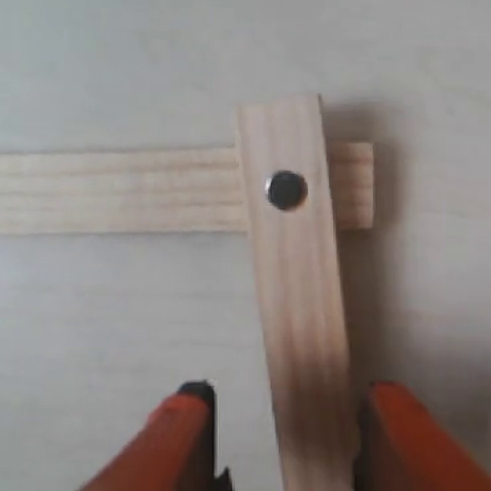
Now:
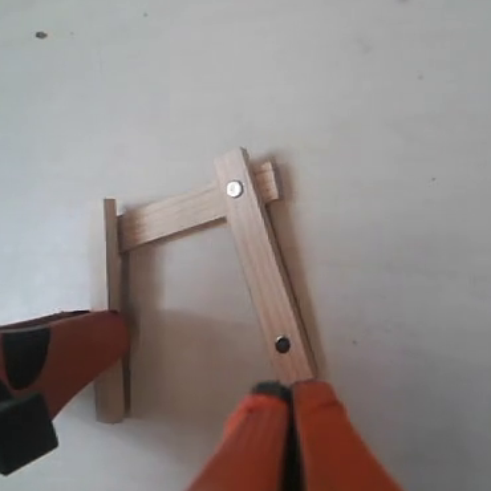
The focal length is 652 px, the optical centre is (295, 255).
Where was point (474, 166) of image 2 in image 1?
out of view
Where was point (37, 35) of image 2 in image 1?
out of view
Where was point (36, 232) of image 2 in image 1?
out of view
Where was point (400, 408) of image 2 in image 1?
out of view
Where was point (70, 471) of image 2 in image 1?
out of view
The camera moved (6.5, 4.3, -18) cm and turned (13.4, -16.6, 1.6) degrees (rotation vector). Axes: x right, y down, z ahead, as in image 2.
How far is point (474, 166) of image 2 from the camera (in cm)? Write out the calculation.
Same point in image 1: out of view, so can't triangulate
Estimated depth: about 27.0 cm
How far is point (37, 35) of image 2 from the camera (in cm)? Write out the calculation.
Same point in image 1: out of view, so can't triangulate
Estimated depth: about 38.1 cm
